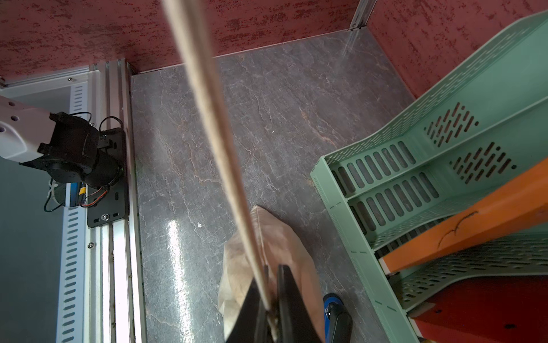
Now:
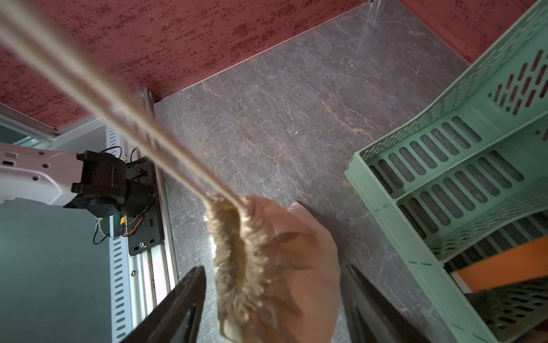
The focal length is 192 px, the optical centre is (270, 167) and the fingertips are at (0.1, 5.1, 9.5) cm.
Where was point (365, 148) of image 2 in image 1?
[329, 154]
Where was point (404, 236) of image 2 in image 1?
[350, 230]
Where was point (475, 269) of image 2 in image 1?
[393, 254]
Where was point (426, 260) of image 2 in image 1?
[363, 249]
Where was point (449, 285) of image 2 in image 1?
[376, 269]
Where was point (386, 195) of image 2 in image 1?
[341, 194]
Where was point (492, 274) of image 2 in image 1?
[403, 256]
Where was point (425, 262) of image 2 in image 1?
[362, 251]
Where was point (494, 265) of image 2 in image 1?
[405, 250]
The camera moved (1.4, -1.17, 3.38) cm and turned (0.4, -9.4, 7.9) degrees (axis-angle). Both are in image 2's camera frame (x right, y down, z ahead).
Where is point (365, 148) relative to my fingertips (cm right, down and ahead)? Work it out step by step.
Same point in image 1: (329, 154)
Lens distortion: small
Without the rotation = (329, 154) rotated by (-0.4, 9.4, -7.9) degrees = (363, 144)
Disparity in y = 144 - 148 = -4 px, too small to triangulate
Estimated depth ≈ 29.2 cm
Right of the camera ≈ 14.4 cm
Down from the camera ≈ -2.7 cm
Offset = (right, down, depth) - fingertips = (14.4, -2.7, 29.2) - (0.1, 5.1, 9.5) = (14.3, -7.8, 19.7) cm
Would the fingertips close on that exact spot? no
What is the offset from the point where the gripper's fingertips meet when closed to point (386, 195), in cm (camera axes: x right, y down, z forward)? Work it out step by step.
Same point in image 1: (341, 194)
Lens distortion: small
Without the rotation = (341, 194) rotated by (-0.4, 9.4, -7.9) degrees = (383, 184)
Disparity in y = 184 - 195 = -11 px
Pixels from centre = 184 - 167 = 17 px
Depth = (focal length · move down - pixels from centre · move ahead) / disparity = (192 · (-1.17) - 17 · 3.38) / (-11) = (-224.64 - 57.46) / (-11) = -282.1 / (-11) = 25.6 cm
Right of the camera ≈ 15.5 cm
Down from the camera ≈ 3.4 cm
Offset = (right, down, depth) - fingertips = (15.5, 3.4, 25.6) - (0.1, 5.1, 9.5) = (15.4, -1.7, 16.1) cm
Would the fingertips close on that exact spot? no
